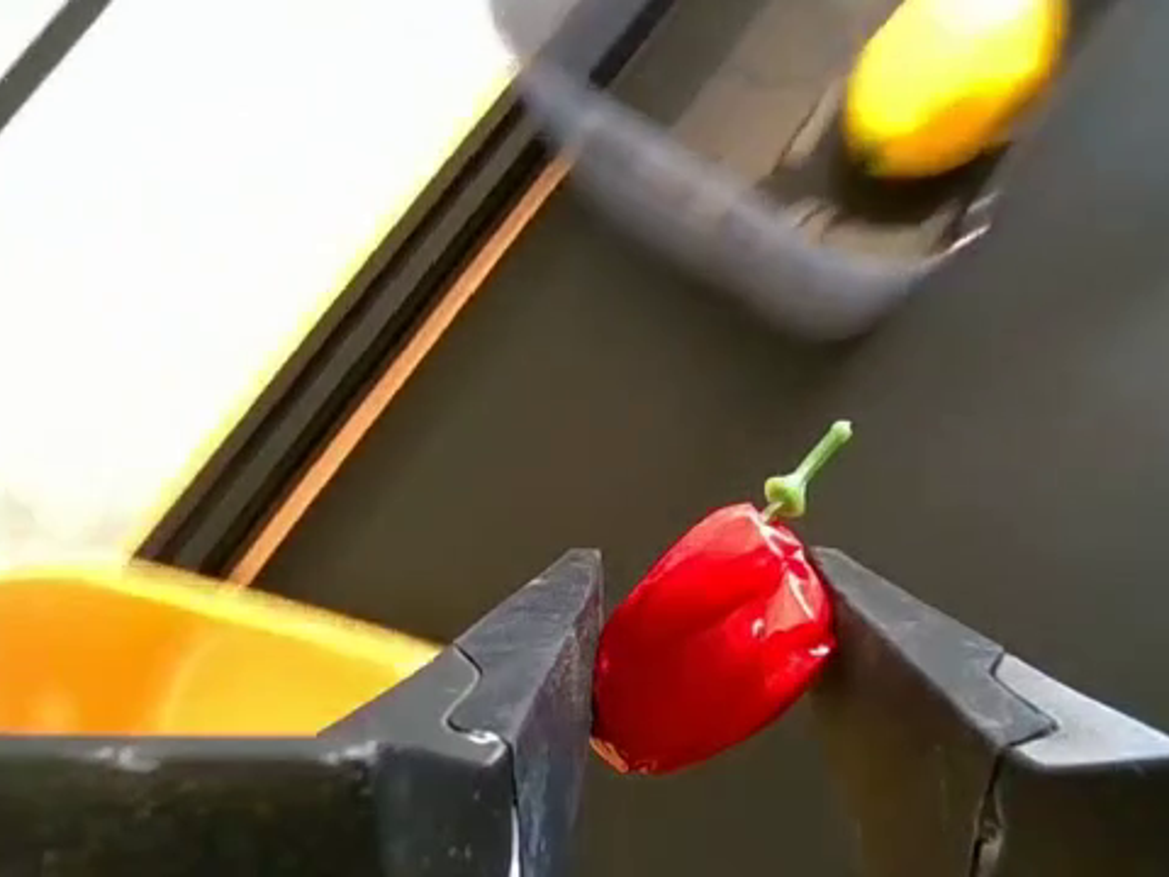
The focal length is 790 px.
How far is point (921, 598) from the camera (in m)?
0.24
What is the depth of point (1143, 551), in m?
0.24
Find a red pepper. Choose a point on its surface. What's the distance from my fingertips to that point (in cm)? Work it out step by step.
Where the fingertips would meet: at (708, 585), depth ≈ 11.0 cm
Red pepper: at (717, 634), depth ≈ 9.2 cm
Ahead = object depth - fingertip depth = 9.2 - 11.0 = -1.8 cm
Right of the fingertips ≈ -0.1 cm
Down from the fingertips ≈ 0.3 cm
Total distance = √(ahead² + right² + down²) = √((-1.8)² + (-0.1)² + 0.3²) = 1.8 cm
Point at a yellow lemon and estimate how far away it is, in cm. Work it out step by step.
Location: (960, 57)
Edges: (846, 88), (1041, 88)
Apparent size = 1041 - 846 = 195 px
Physical size ≈ 5.6 cm
Depth = focal length · physical size / apparent size = 790 · 5.6 / 195 = 22.7 cm
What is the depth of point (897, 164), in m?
0.24
